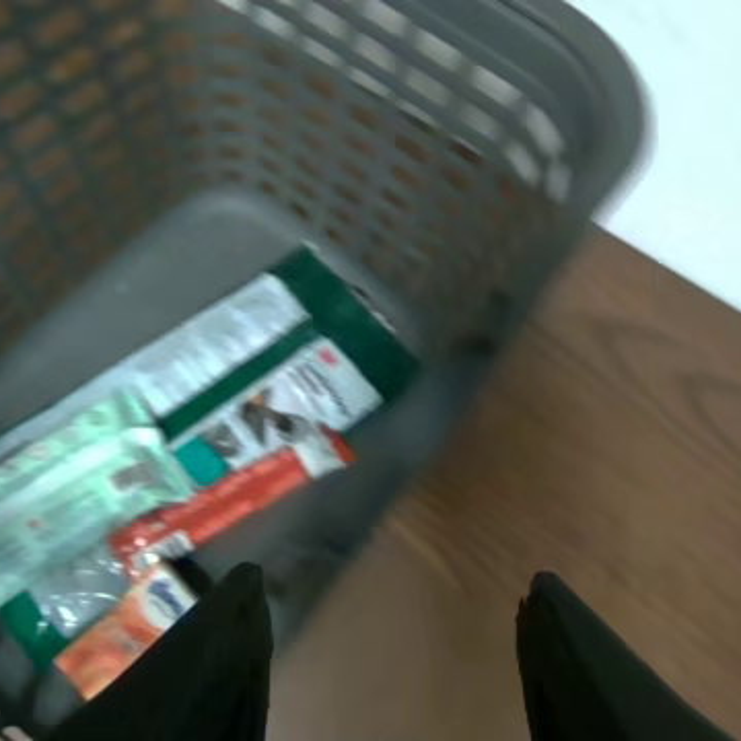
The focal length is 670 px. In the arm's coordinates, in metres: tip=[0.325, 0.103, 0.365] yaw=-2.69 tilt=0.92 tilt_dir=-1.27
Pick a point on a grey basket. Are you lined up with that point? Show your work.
Grey basket: pixel (31, 167)
Spot straight below the gripper: (284, 670)
Gap right in the image: about -0.169 m
Gap up in the image: about 0.253 m
Image right, in the arm's axes = (cos(yaw), sin(yaw)) = (cos(-2.69), sin(-2.69)) = (-0.900, -0.436)
Image up, in the arm's axes = (-sin(yaw), cos(yaw)) = (0.436, -0.900)
Move = gap right * image right + gap up * image up = -0.169 * (-0.900, -0.436) + 0.253 * (0.436, -0.900) = (0.262, -0.154) m
Target = tip + move = (0.325, 0.103) + (0.262, -0.154) = (0.587, -0.051) m
Distance to move = sqrt(0.262^2 + (-0.154)^2) = 0.304 m
Lined up (within 0.02 m)? 0.304 >= 0.02, so no
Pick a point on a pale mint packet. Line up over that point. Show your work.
Pale mint packet: pixel (17, 517)
Spot straight below the gripper: (284, 670)
Gap right in the image: about -0.159 m
Gap up in the image: about 0.076 m
Image right, in the arm's axes = (cos(yaw), sin(yaw)) = (cos(-2.69), sin(-2.69)) = (-0.900, -0.436)
Image up, in the arm's axes = (-sin(yaw), cos(yaw)) = (0.436, -0.900)
Move = gap right * image right + gap up * image up = -0.159 * (-0.900, -0.436) + 0.076 * (0.436, -0.900) = (0.176, 0.001) m
Target = tip + move = (0.325, 0.103) + (0.176, 0.001) = (0.501, 0.104) m
Distance to move = sqrt(0.176^2 + 0.001^2) = 0.176 m
Lined up already (within 0.02 m)? 0.176 >= 0.02, so no
